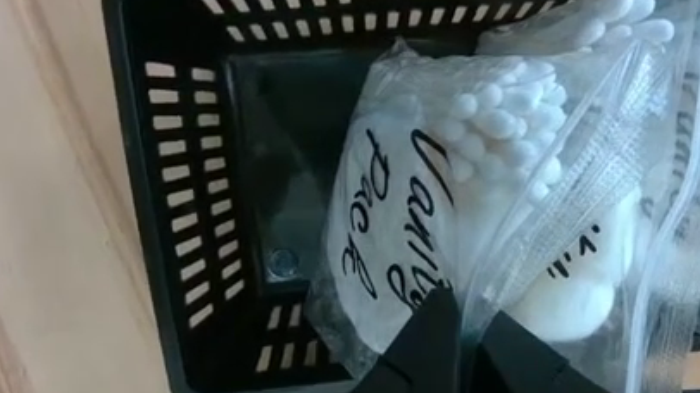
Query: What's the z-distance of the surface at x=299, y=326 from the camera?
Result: 183 mm
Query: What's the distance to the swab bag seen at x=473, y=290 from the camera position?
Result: 94 mm
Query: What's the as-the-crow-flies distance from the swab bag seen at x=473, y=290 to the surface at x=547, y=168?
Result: 26 mm
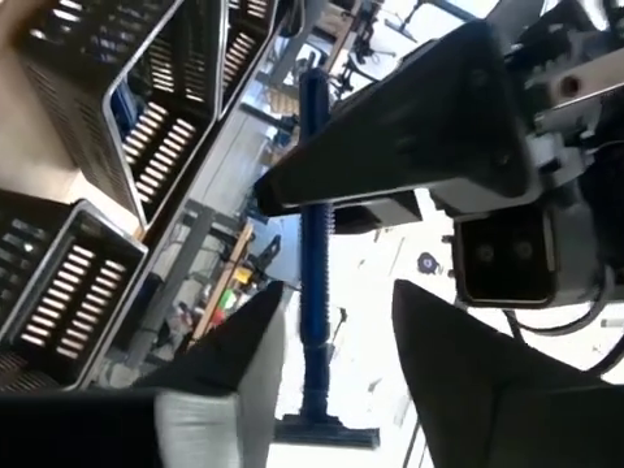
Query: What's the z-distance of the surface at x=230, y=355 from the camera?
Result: 67 mm
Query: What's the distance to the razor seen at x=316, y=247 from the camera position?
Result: 122 mm
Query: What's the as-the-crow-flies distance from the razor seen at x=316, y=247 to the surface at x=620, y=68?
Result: 96 mm
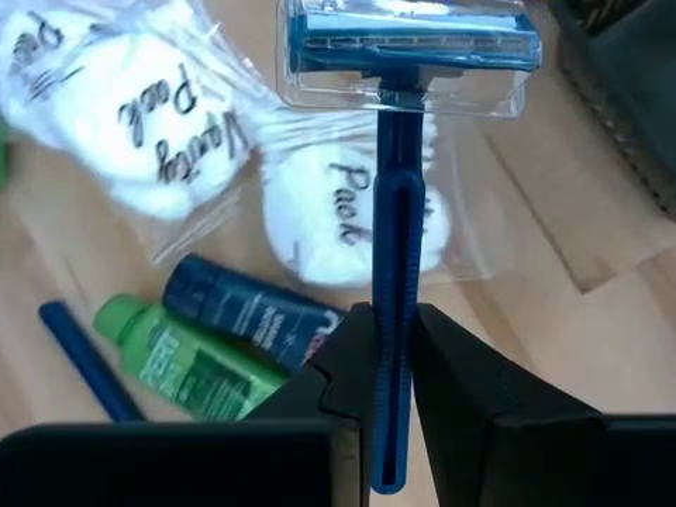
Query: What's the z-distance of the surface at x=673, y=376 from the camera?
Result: 186 mm
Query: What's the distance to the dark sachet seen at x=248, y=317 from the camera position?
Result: 197 mm
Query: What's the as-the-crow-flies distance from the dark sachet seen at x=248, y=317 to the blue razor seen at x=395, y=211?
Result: 123 mm
